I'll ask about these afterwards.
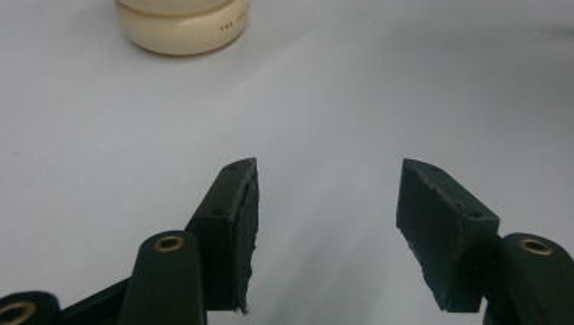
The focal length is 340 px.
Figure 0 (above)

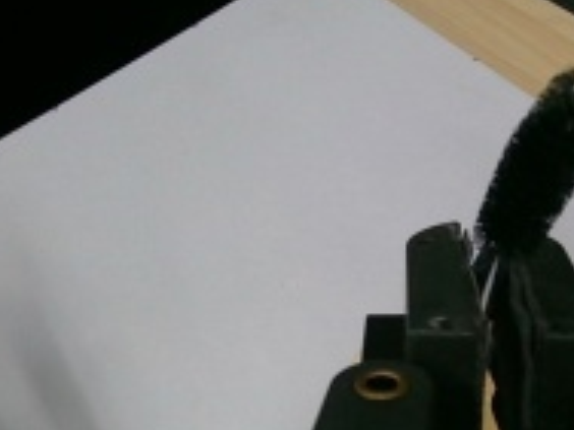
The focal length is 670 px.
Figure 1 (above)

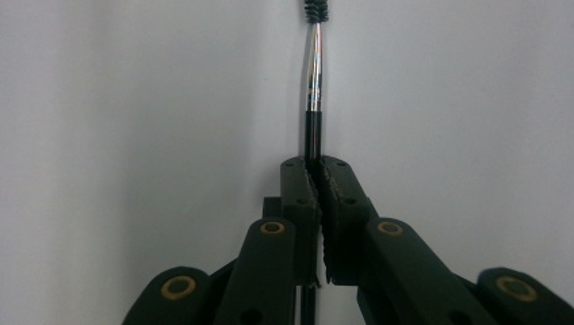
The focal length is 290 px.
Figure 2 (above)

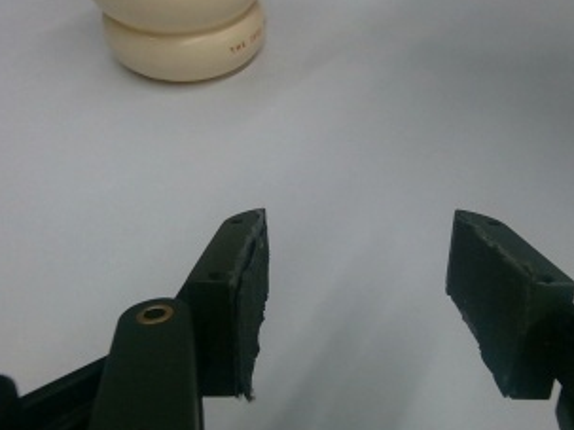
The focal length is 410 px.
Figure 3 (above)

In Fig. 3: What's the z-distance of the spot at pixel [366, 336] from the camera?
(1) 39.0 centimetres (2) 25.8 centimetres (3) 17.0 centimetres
3
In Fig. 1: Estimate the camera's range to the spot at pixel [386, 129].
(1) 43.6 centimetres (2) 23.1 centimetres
1
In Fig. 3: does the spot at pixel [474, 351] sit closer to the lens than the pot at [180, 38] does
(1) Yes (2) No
1
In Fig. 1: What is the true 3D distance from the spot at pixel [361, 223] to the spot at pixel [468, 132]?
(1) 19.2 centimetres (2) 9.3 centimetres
2
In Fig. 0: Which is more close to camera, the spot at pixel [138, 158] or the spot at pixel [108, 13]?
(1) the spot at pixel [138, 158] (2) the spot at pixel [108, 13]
1
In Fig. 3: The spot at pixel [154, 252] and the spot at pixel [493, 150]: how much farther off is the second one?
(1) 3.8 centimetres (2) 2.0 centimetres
1
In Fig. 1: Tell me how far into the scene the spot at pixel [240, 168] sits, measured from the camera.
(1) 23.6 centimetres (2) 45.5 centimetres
2
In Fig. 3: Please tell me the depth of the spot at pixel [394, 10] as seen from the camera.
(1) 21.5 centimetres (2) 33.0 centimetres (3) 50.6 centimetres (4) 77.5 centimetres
2
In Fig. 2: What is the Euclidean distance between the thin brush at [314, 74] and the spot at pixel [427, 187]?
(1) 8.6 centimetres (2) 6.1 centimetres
2
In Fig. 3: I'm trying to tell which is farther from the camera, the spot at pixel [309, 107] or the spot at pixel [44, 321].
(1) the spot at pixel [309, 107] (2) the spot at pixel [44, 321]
1
